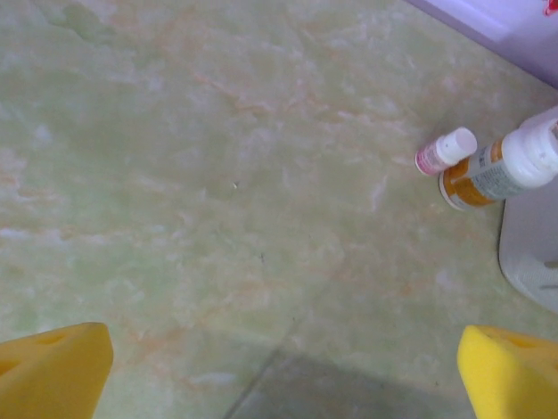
Operator: Estimate the distance between the camera and the spot at pixel x=398, y=12. Use meters. Answer in a sentence.
Robot: It's roughly 0.398 m from the lens.
Operator: Estimate the distance between the camera and the bottles at x=494, y=166. Use meters. Answer in a sentence.
Robot: It's roughly 0.289 m from the lens.
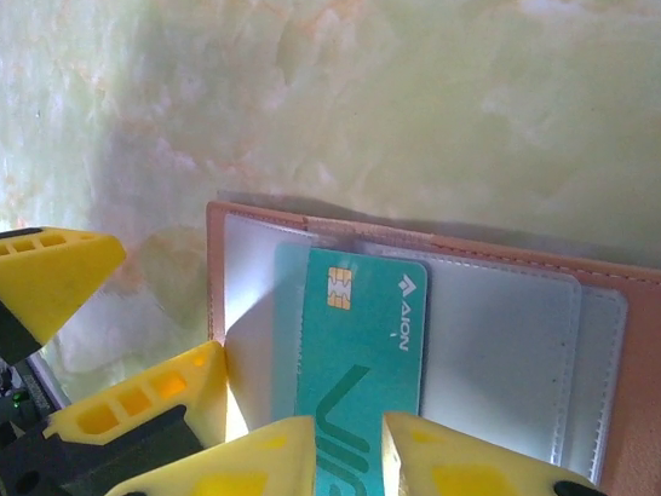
Operator: Estimate the distance between the camera and the credit card at x=366, y=324. Use meters. Answer in a sentence.
Robot: It's roughly 0.132 m from the lens.
Operator: Estimate the distance between the camera and the card holder at x=504, y=347. Use meters. Answer in a sentence.
Robot: It's roughly 0.109 m from the lens.
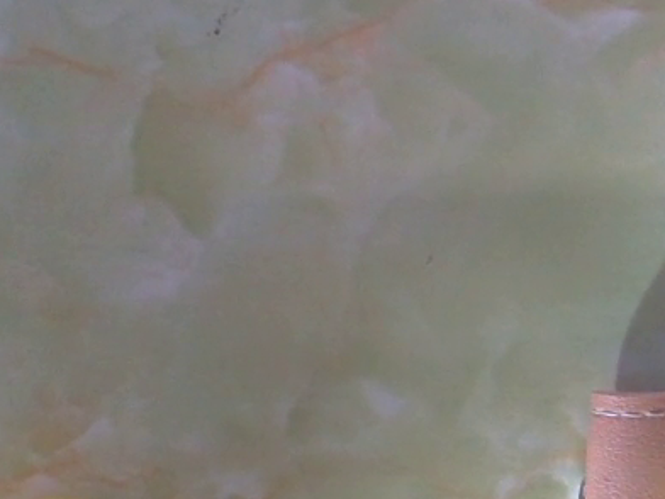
Operator: Estimate the distance between the camera and the spot at pixel x=318, y=99. Use meters. Answer in a sentence.
Robot: It's roughly 0.097 m from the lens.
Operator: Estimate the distance between the camera and the spot at pixel x=44, y=182. Use meters. Answer in a sentence.
Robot: It's roughly 0.097 m from the lens.
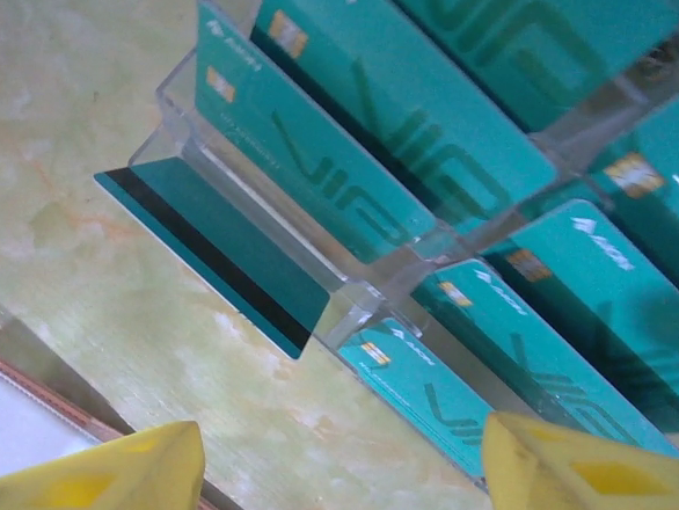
Operator: Estimate the distance between the camera and the spot at pixel x=494, y=249. Use meters. Answer in a sentence.
Robot: It's roughly 0.133 m from the lens.
Operator: Estimate the distance between the camera and the spot at pixel x=585, y=437. Use meters. Answer in a sentence.
Robot: It's roughly 0.076 m from the lens.
